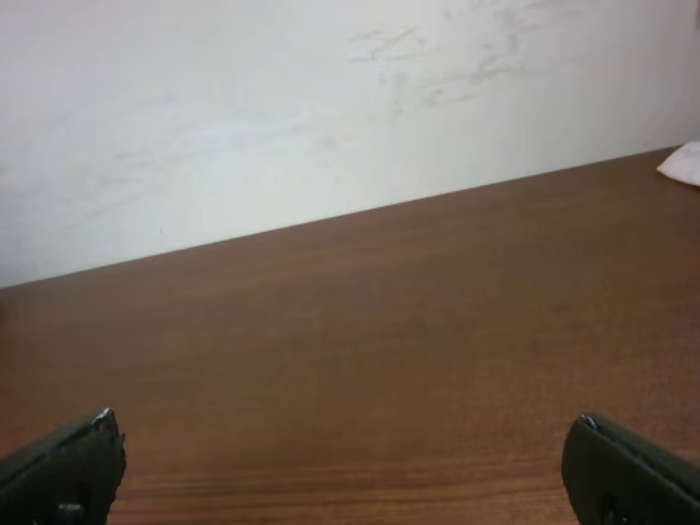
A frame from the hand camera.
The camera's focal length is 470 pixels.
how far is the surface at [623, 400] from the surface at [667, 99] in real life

~17.0in

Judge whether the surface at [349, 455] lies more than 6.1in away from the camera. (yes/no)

yes

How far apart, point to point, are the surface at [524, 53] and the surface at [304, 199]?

~12.5in

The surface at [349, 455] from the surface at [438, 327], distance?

~5.3in

